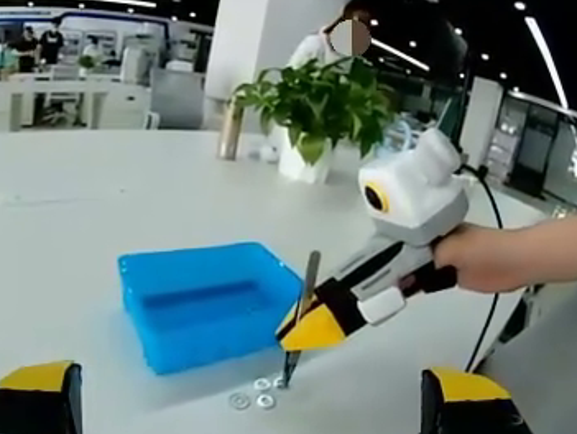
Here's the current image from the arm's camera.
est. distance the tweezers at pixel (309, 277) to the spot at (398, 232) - 0.08 m
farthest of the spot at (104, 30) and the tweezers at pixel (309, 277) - the spot at (104, 30)
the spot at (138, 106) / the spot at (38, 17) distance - 3.30 m
